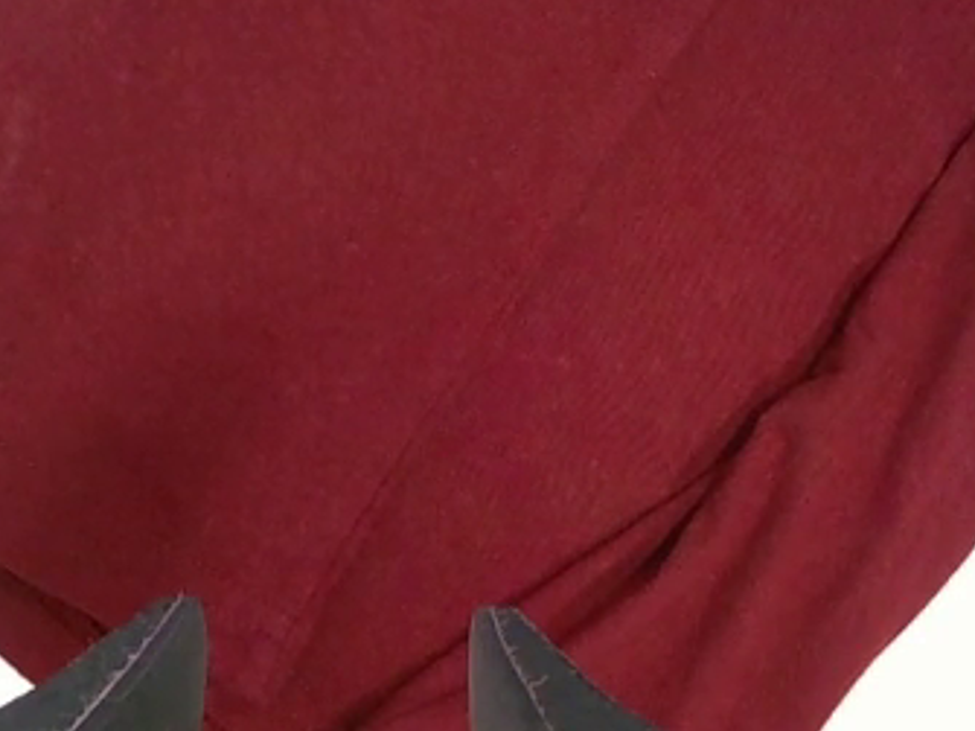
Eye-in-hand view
Operator: Is the maroon cloth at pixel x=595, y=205 less than 11 in from the gripper's fingertips? Reply YES or NO.
Robot: YES
